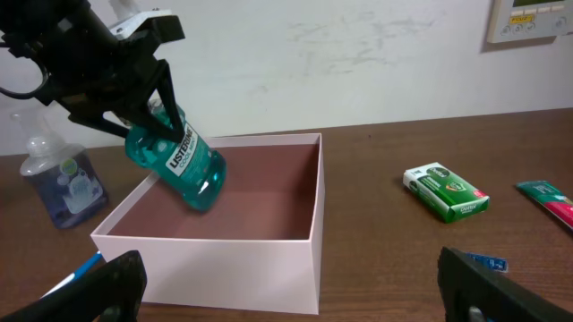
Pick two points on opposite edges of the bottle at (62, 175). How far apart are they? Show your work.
Real size ≈ 16.8 cm
Edges: (20, 112), (89, 216)
Size in the image = √((89 - 20)² + (216 - 112)²) = 125 px
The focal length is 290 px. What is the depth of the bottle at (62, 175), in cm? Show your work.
Depth = focal length · real size / size in the image = 290 · 16.8 / 125 = 39.0 cm
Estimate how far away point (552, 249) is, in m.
0.290
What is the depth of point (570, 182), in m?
0.377
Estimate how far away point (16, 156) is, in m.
0.694
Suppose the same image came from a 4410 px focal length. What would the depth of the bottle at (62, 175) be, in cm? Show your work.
Depth = focal length · real size / size in the image = 4410 · 16.8 / 125 = 592.7 cm
